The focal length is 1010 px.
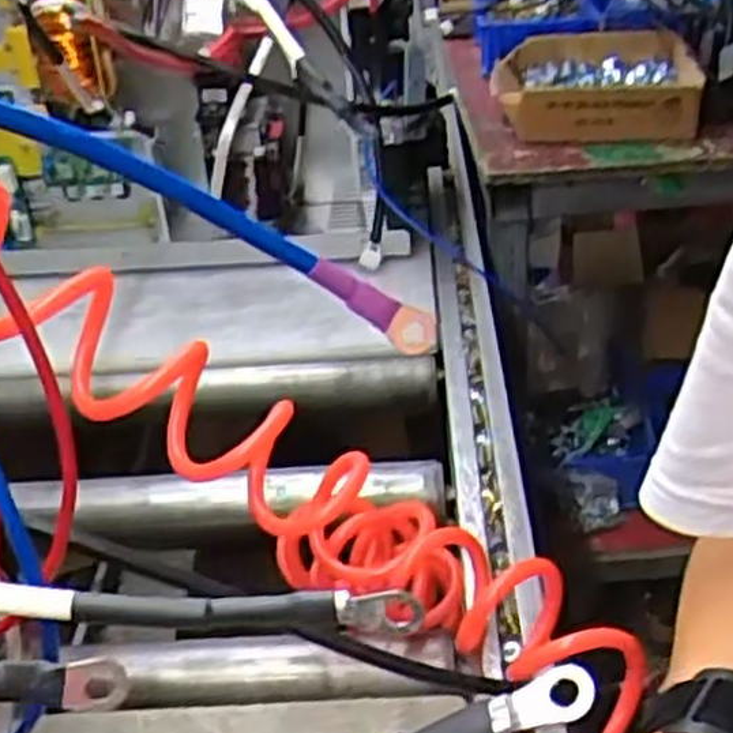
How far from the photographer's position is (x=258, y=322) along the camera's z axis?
0.80 meters

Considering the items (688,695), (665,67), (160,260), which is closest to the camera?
(688,695)

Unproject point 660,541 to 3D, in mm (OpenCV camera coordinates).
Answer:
(356, 212, 1210)

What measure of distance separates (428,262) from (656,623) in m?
0.74

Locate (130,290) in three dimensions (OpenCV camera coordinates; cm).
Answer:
(-20.0, -6.4, 86.0)

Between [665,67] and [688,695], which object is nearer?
[688,695]

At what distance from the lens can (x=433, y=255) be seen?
0.84 meters

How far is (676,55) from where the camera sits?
1.09m

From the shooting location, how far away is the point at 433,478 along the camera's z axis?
63.4 cm

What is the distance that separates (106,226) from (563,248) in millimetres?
853

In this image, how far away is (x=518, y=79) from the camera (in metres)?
1.11

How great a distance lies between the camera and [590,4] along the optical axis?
1.24 metres

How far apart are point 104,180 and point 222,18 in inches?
6.73

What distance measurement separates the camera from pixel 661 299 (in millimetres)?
1361

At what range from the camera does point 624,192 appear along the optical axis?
3.112ft

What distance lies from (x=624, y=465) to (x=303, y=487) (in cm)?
68.2

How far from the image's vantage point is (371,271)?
2.796ft

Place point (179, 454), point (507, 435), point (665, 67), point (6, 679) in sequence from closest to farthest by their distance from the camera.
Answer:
point (6, 679)
point (179, 454)
point (507, 435)
point (665, 67)

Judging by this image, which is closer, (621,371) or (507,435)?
(507,435)

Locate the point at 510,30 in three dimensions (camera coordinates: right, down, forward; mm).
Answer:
(164, -382, 1159)

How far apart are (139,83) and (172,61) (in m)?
0.15

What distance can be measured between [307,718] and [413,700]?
5.0 cm
